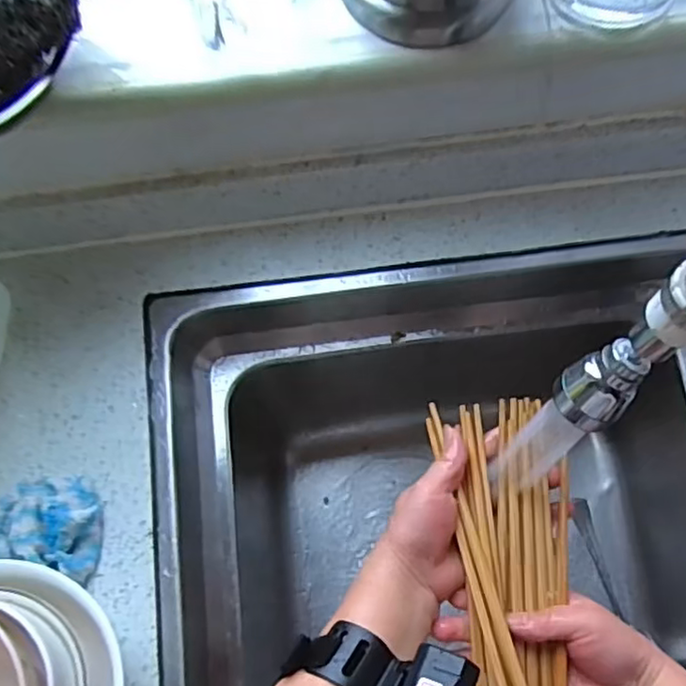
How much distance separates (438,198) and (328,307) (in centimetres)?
12.7

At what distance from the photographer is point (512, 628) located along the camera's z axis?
36.9 centimetres

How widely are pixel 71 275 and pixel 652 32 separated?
1.520 feet

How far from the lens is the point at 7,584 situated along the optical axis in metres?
0.399

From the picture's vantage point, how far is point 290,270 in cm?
54.1

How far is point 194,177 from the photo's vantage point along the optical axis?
52.2 centimetres

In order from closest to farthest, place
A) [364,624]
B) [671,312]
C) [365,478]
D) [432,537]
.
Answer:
[671,312], [364,624], [432,537], [365,478]

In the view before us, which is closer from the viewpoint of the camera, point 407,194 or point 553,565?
point 553,565

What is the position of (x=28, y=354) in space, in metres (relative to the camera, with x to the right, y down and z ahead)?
(-0.245, 0.015, 0.538)

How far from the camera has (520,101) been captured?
1.615 ft

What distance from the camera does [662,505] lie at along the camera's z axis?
596 mm

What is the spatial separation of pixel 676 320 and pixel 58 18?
35.6cm

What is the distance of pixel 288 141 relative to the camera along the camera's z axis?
1.684ft

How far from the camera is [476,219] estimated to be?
0.544m

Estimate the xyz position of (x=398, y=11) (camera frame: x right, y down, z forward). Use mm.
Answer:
(41, -213, 470)

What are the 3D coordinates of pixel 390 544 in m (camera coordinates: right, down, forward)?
(0.031, 0.129, 0.391)

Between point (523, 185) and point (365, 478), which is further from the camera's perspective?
point (365, 478)

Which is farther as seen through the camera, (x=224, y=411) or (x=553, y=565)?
(x=224, y=411)

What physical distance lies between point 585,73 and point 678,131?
0.098 metres

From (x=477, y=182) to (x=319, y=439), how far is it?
1.062 feet

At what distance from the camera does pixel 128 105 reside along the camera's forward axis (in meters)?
0.477

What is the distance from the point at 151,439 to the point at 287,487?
0.233m

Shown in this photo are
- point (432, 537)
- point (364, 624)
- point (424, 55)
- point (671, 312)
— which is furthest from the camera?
point (424, 55)
